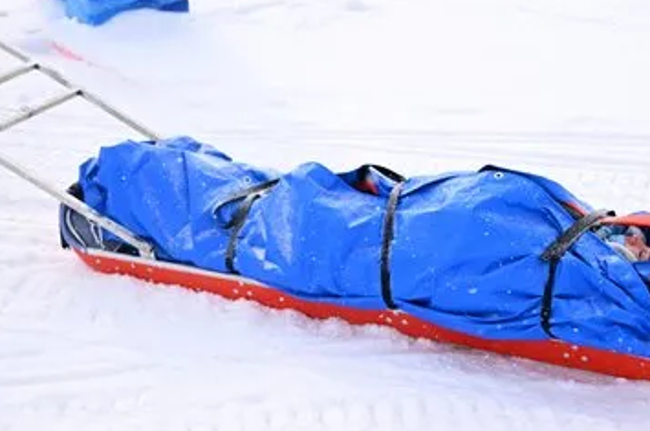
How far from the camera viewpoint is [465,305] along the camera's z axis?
8.57 feet

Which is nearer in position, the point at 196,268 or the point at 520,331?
the point at 520,331

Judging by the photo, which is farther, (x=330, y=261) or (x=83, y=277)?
(x=83, y=277)

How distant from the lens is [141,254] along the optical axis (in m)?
3.20

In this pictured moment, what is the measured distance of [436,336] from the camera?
2848mm

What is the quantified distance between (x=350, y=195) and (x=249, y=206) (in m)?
0.36

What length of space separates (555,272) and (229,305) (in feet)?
3.79

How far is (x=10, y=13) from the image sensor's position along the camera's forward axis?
6887 mm

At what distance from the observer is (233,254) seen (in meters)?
3.01

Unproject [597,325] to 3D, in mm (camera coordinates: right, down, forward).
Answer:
(794, 321, 2518)

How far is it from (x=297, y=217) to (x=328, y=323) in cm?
38

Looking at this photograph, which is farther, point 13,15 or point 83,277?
point 13,15

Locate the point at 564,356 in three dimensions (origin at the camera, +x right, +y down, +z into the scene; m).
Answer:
(0.74, 0.43, 2.66)

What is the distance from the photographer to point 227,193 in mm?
3089

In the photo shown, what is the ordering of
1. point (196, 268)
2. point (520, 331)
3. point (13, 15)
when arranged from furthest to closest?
point (13, 15)
point (196, 268)
point (520, 331)

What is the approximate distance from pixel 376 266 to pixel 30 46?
4339 millimetres

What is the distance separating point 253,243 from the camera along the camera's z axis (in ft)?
9.75

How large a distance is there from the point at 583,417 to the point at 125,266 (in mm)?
1689

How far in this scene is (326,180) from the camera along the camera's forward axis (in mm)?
2963

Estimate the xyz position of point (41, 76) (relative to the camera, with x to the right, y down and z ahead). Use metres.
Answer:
(-1.78, -0.88, 5.68)

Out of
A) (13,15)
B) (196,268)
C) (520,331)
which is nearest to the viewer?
(520,331)

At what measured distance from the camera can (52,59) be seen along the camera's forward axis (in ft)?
19.8

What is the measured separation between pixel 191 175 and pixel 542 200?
1259 millimetres
